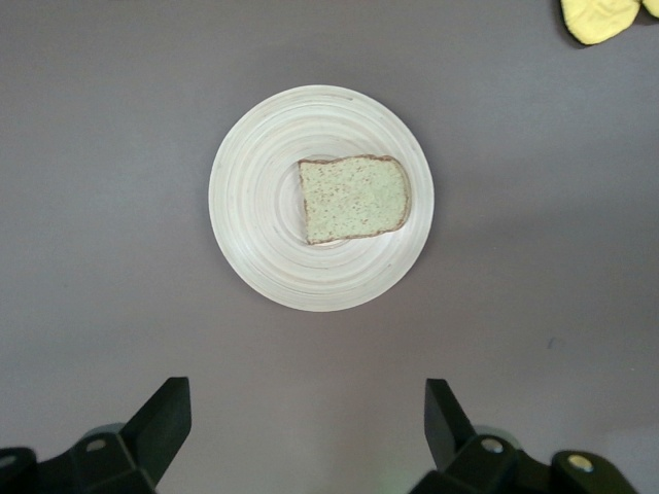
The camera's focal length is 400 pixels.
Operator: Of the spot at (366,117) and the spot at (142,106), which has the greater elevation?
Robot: The spot at (366,117).
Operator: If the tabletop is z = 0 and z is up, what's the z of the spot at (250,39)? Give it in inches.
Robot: Approximately 0.0 inches.
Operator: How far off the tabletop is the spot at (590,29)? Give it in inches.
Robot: Approximately 0.6 inches.
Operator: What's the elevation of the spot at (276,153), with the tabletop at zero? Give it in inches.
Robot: Approximately 0.6 inches.
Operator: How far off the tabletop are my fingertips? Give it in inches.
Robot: Approximately 17.0 inches.
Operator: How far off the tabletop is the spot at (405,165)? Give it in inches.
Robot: Approximately 1.6 inches.
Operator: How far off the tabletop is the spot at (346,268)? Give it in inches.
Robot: Approximately 0.8 inches.
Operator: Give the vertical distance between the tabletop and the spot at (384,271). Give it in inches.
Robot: Approximately 1.3 inches.
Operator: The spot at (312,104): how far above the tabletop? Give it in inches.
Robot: Approximately 1.3 inches.
